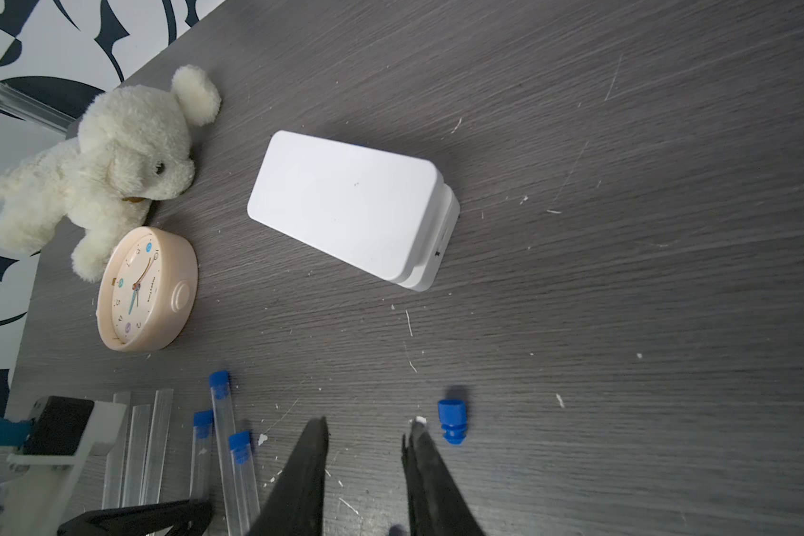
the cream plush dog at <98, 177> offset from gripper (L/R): 26.4 cm left
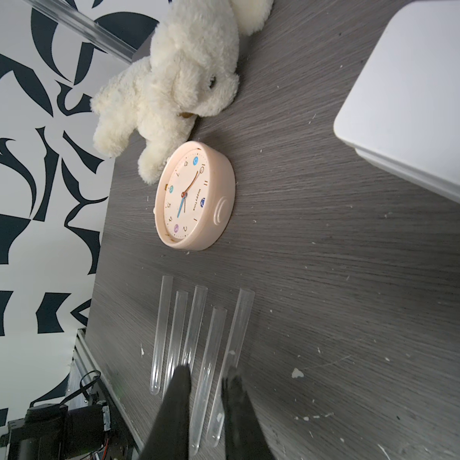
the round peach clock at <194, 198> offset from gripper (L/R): 2.7 cm left
